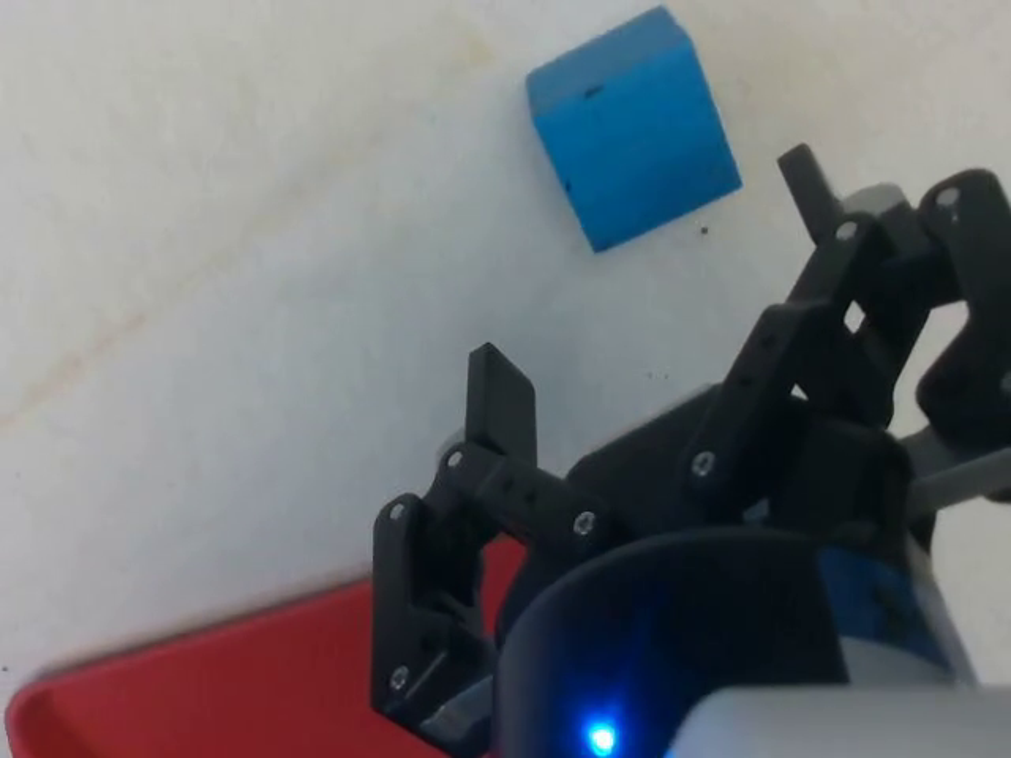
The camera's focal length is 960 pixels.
Prompt: need width of the blue block
1) 8.1cm
2) 23.5cm
3) 13.8cm
4) 4.7cm
Response: 4)

Prompt: Tell which is farther away: the red tray or the blue block.
1) the red tray
2) the blue block
Response: 1)

